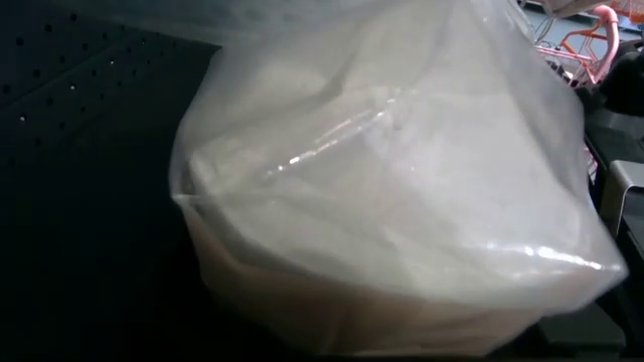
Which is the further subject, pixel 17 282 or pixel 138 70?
pixel 138 70

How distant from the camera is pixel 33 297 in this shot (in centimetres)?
21.1

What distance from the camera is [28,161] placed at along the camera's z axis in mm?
272

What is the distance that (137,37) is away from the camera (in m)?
0.35

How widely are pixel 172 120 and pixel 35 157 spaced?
0.377 ft

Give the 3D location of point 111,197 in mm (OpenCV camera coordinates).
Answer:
(-170, 6, 271)

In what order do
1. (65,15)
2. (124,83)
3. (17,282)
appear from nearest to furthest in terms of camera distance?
1. (17,282)
2. (65,15)
3. (124,83)

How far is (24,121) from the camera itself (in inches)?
10.38

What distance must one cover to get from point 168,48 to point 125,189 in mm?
208

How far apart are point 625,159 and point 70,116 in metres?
0.71

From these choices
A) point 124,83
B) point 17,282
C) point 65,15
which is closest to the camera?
point 17,282

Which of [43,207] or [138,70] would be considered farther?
[138,70]

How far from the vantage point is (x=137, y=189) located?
0.28m

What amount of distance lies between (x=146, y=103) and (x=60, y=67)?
79mm

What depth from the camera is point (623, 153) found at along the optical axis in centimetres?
50.9

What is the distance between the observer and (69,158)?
285mm

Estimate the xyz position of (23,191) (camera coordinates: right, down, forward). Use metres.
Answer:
(-0.228, 0.001, 0.256)

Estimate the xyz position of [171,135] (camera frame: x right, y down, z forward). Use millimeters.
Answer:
(-145, -53, 325)

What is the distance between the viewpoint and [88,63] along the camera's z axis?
0.997 ft

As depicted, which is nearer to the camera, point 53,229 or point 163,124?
point 53,229

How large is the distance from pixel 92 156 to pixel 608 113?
751 millimetres

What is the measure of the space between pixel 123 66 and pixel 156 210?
0.580 feet

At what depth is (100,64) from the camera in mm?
316
